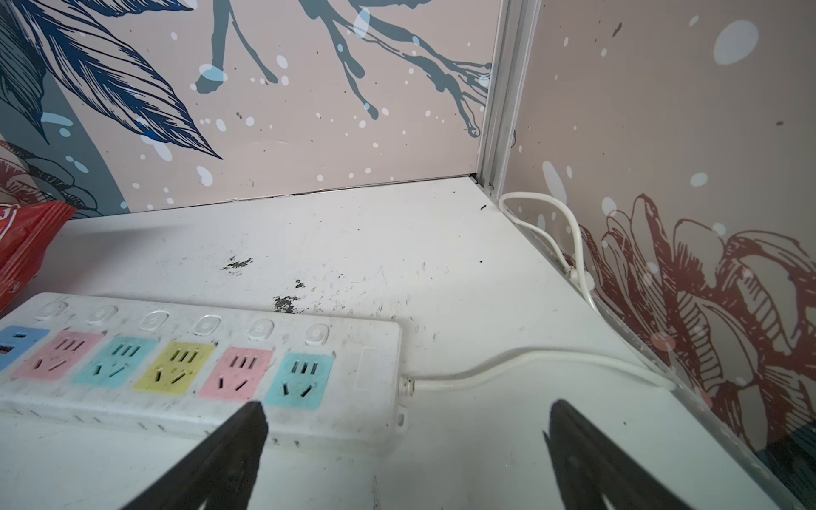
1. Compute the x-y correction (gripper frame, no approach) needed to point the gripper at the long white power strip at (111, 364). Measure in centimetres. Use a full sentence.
In gripper coordinates, pointing the fingers straight at the long white power strip at (111, 364) calls for a shift of 19.6 centimetres to the left and 6.3 centimetres down.
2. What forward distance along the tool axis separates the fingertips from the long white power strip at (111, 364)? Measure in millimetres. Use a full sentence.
Counting only the direction the gripper points, the long white power strip at (111, 364) is ahead of the jaw tips by 80 millimetres.
